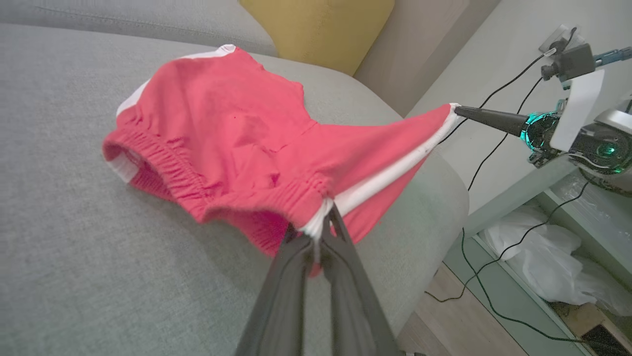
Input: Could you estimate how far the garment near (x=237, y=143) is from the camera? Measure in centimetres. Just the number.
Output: 22.1
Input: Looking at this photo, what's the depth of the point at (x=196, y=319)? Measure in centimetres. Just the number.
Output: 14.9
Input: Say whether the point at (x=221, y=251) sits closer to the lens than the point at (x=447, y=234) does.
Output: Yes.
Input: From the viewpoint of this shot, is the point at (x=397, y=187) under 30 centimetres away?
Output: Yes.
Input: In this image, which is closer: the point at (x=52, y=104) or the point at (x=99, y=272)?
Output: point at (x=99, y=272)
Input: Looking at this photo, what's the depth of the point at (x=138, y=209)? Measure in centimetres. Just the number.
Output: 16.7
